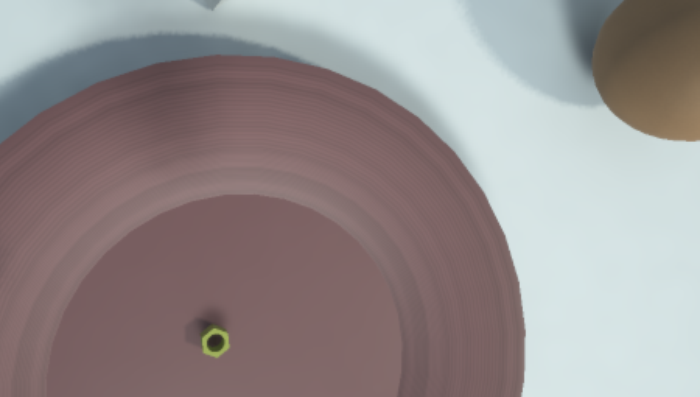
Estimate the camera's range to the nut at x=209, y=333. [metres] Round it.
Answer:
approximately 0.21 metres
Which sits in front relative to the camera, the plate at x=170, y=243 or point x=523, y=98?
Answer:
the plate at x=170, y=243
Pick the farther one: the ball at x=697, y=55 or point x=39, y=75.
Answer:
the ball at x=697, y=55
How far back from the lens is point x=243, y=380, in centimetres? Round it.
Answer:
approximately 22 centimetres
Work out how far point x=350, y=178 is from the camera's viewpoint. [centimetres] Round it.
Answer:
approximately 22 centimetres
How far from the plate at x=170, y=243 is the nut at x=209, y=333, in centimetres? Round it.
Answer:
approximately 4 centimetres
